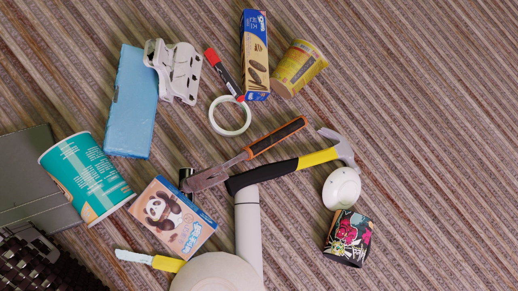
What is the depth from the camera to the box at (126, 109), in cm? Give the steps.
Edge pixels: (141, 48), (124, 156)
Actual span across the line of sight ≈ 22.6 cm
Span in the image = √((141 - 124)² + (156 - 48)²) = 109 px
Focal length ≈ 370 px
Depth = focal length · actual span / span in the image = 370 · 22.6 / 109 = 76.7 cm
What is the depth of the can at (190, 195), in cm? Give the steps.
Edge pixels: (191, 167), (190, 201)
Actual span across the line of sight ≈ 6.8 cm
Span in the image = √((191 - 190)² + (201 - 167)²) = 34 px
Depth = focal length · actual span / span in the image = 370 · 6.8 / 34 = 74.0 cm
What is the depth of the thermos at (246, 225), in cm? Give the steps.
Edge pixels: (256, 184), (259, 277)
Actual span across the line of sight ≈ 18.7 cm
Span in the image = √((259 - 256)² + (277 - 184)²) = 93 px
Depth = focal length · actual span / span in the image = 370 · 18.7 / 93 = 74.4 cm
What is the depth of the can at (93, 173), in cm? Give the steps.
Edge pixels: (59, 141), (112, 212)
Actual span across the line of sight ≈ 16.0 cm
Span in the image = √((112 - 59)² + (212 - 141)²) = 89 px
Depth = focal length · actual span / span in the image = 370 · 16.0 / 89 = 66.5 cm
